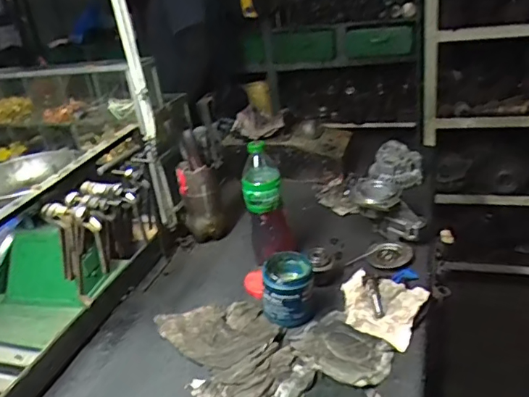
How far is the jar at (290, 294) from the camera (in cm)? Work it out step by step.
Edge pixels: (287, 251), (287, 328)
Real size ≈ 13.8 cm
Size in pixels = 328 - 251 = 77 px
Focal length ≈ 500 px
Distance from the camera = focal length * real size / size in pixels = 500 * 13.8 / 77 = 89.6 cm
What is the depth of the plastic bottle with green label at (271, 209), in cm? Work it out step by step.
Edge pixels: (252, 141), (275, 252)
Real size ≈ 22.7 cm
Size in pixels = sqrt((275 - 252)^2 + (252 - 141)^2) = 113 px
Distance from the camera = focal length * real size / size in pixels = 500 * 22.7 / 113 = 100.4 cm
